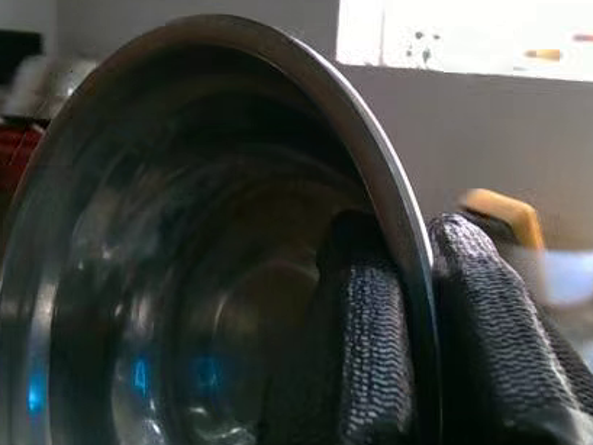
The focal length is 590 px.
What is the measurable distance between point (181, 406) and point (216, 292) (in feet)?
0.108

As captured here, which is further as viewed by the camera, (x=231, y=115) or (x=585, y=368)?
(x=231, y=115)

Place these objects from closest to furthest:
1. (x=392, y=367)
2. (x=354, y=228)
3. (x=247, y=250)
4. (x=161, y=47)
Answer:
(x=392, y=367), (x=354, y=228), (x=161, y=47), (x=247, y=250)

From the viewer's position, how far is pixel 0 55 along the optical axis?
99.5cm

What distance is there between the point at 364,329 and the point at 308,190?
0.273 ft

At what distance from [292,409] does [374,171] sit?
1.32 inches

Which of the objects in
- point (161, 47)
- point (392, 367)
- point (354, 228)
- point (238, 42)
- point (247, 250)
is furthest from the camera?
point (247, 250)

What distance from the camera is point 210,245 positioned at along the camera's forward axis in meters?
0.170

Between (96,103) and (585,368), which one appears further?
(96,103)

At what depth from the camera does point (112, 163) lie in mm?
166

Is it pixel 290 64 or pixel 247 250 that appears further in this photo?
pixel 247 250

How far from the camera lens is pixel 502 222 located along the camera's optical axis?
463 mm

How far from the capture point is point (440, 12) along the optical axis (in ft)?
2.631

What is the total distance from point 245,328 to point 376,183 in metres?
0.093

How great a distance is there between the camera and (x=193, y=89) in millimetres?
145

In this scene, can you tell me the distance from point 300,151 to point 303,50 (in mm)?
47

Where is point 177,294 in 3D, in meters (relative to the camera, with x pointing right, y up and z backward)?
(-0.033, -0.020, -0.174)

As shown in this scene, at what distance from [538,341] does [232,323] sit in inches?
4.41

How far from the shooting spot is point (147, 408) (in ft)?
0.567

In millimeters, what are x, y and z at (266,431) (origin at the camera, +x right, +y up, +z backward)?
(-3, -22, -64)

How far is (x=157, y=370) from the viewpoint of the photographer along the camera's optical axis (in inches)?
6.87

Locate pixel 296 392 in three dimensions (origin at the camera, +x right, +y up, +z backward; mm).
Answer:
(0, -18, -64)

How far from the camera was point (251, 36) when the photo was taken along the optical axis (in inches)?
4.15
